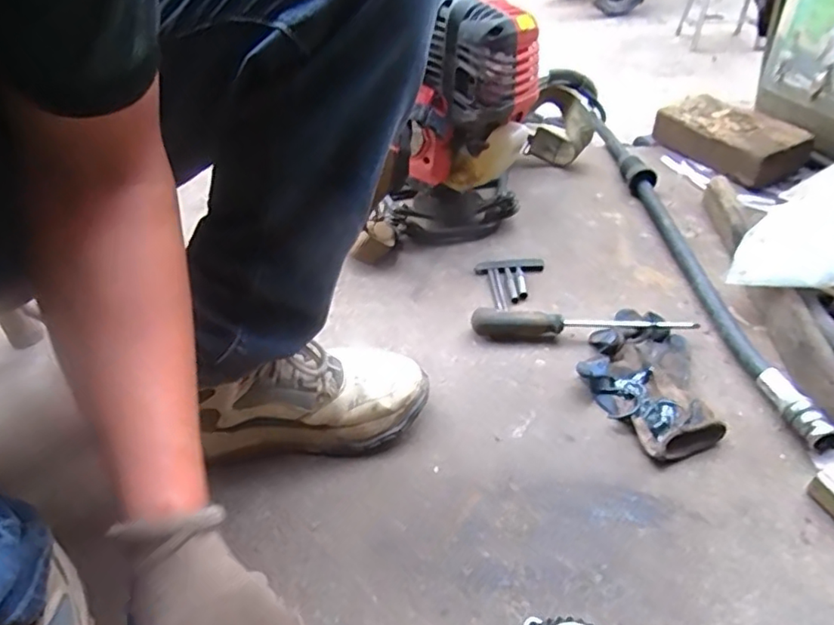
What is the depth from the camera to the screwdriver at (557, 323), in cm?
66.9
